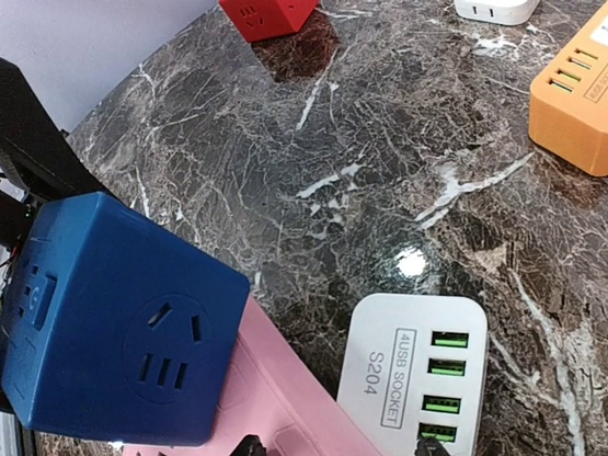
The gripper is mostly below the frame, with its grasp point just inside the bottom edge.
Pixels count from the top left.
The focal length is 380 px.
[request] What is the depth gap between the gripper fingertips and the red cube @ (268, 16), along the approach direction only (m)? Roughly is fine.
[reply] 0.28 m.
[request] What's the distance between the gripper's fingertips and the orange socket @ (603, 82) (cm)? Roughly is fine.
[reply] 18 cm.
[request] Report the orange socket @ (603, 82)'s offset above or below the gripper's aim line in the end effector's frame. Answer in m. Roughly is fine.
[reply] 0.11 m up.
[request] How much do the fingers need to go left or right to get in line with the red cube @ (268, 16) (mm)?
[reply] 64 mm to the left.
